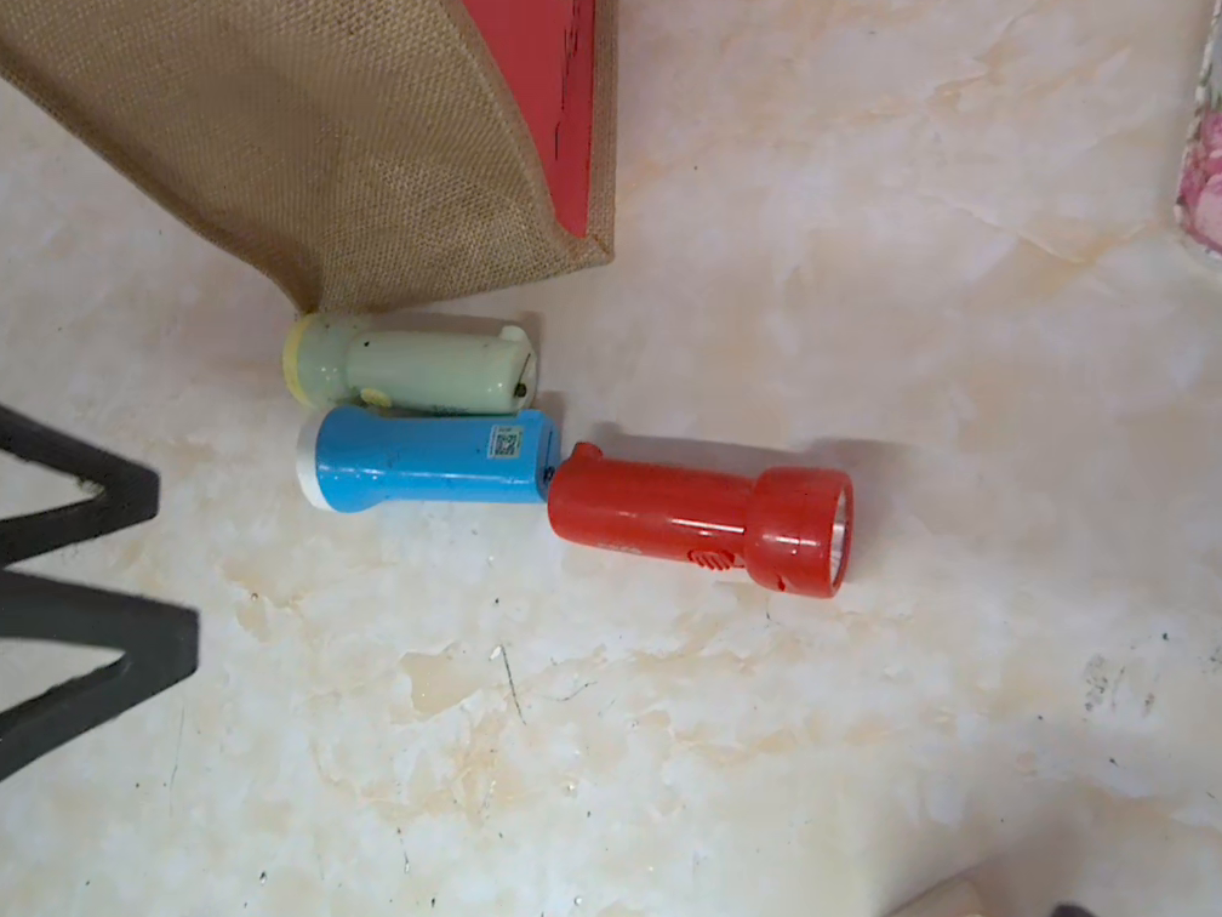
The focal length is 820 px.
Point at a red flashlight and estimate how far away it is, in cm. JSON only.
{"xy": [668, 512], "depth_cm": 32.1}
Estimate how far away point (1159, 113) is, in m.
0.34
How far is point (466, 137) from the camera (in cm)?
34.7
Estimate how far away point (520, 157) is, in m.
0.34
